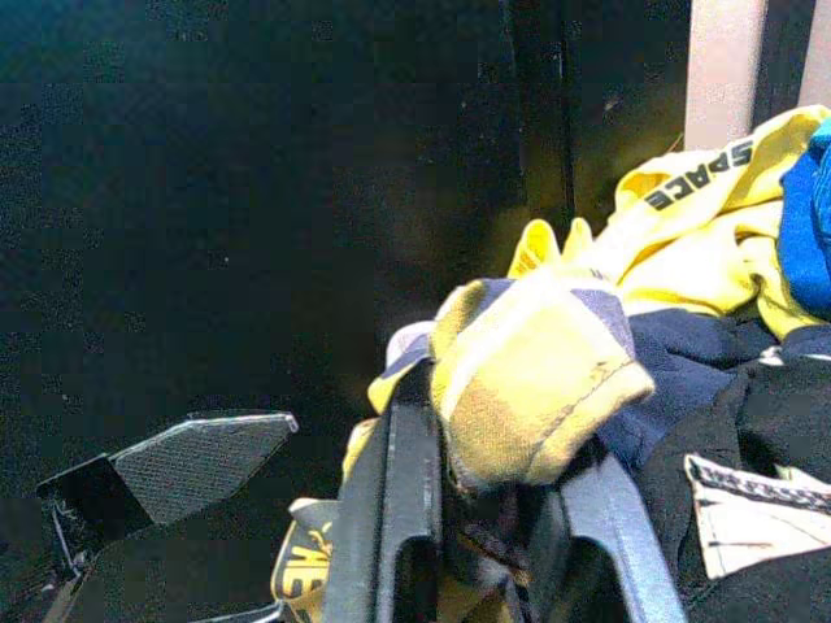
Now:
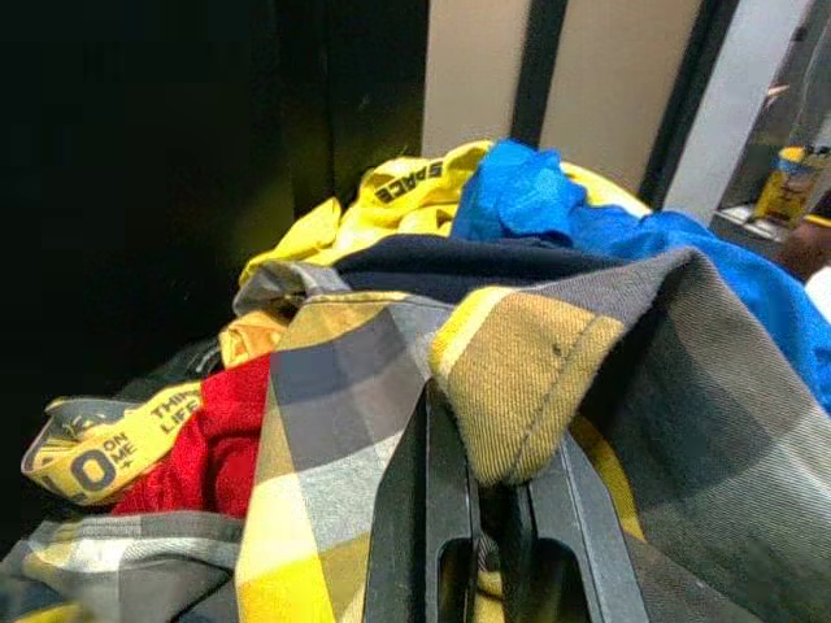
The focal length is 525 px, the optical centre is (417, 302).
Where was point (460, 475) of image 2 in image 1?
on the gripper
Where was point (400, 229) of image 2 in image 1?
[694, 240]
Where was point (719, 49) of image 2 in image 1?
out of view
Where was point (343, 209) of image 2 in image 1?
[596, 228]
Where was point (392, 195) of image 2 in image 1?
[672, 198]
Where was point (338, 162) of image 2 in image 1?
[587, 171]
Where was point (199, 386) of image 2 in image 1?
hidden
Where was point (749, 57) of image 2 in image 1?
out of view
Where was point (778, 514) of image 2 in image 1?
out of view
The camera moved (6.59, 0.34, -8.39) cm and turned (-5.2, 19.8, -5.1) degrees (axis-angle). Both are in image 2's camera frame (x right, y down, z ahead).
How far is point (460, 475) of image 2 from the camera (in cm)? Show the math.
In image 1: it moves with the camera, so can't triangulate
Depth ≈ 7.3 cm
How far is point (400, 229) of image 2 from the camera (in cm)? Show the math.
In image 1: (694, 240)
Lens distortion: small
Corrected for the turn = (694, 240) rotated by (5.2, -19.8, 5.1) degrees = (499, 215)
Shift in x = 499 − 400 = 99 px
Pixels from centre = 499 − 417 = 82 px
Depth = (focal length × move right − pixels from centre × move ahead) ÷ shift = (525 × 6.59 − 82 × (-8.39)) ÷ 99 = (3459.75 − (-687.98)) ÷ 99 = 4147.73 ÷ 99 = 41.9 cm
